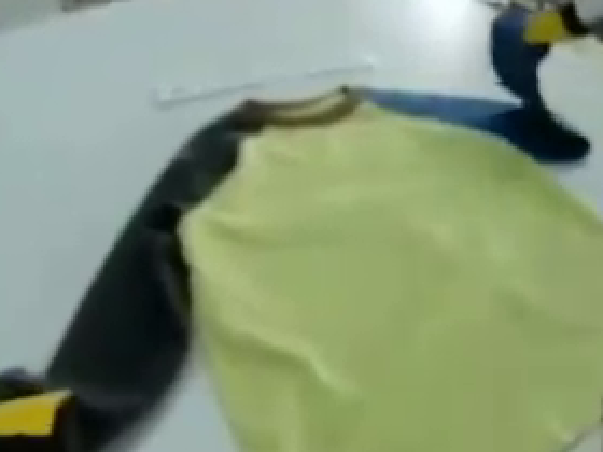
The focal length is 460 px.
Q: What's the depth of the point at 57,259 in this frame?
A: 13.0 inches from the camera.
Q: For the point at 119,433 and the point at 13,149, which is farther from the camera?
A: The point at 13,149 lies farther out.
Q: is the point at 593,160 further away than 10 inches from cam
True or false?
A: true
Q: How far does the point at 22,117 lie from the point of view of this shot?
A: Looks like 20.0 inches.
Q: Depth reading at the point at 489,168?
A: Roughly 16.0 inches from the viewpoint.
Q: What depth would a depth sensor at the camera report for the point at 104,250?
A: Roughly 13.4 inches.
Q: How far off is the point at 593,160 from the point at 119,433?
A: Just about 20.1 inches.
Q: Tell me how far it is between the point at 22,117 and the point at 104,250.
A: ~12.3 inches
